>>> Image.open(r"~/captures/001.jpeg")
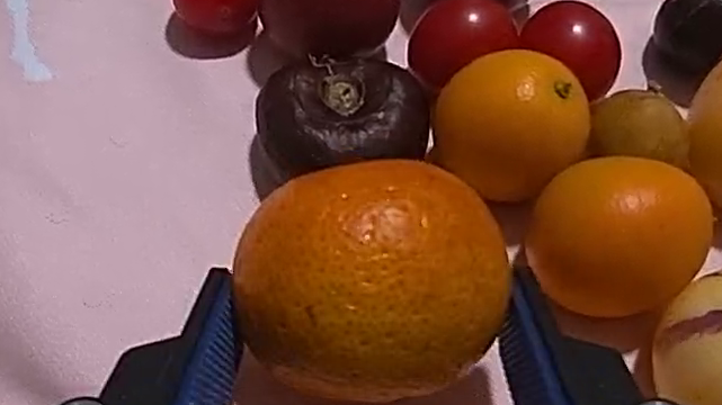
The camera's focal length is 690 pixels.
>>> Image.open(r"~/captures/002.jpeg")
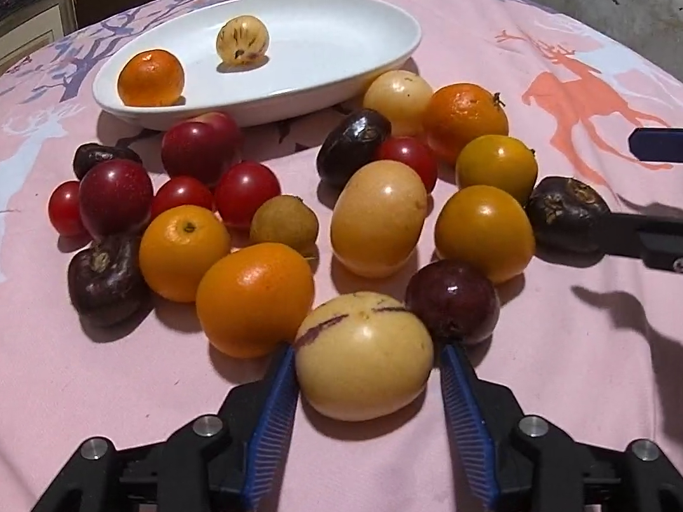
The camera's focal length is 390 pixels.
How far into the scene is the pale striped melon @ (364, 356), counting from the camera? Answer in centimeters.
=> 9.7cm
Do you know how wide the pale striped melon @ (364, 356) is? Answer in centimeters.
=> 3.9cm
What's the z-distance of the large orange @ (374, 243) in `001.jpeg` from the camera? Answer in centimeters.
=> 10.2cm
